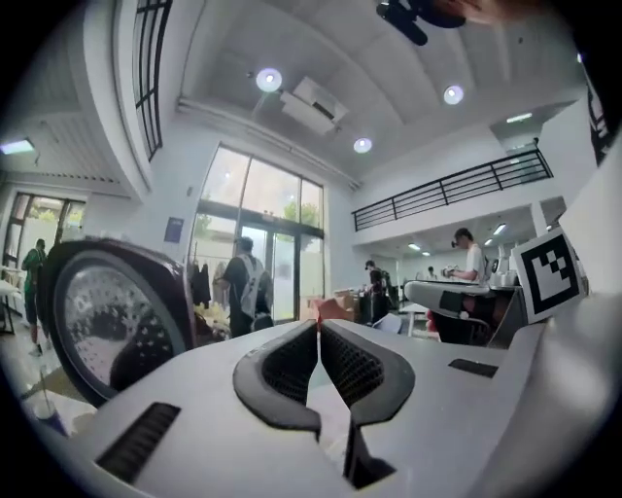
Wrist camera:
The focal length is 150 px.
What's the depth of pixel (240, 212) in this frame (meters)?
about 3.087 meters
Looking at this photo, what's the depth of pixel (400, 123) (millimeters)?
about 3341 millimeters
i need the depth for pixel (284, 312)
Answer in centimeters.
about 339.6 centimeters
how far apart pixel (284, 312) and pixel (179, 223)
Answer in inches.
about 116.2 inches
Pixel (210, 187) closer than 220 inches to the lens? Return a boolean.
true
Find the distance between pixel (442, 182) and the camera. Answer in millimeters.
about 3008 millimeters
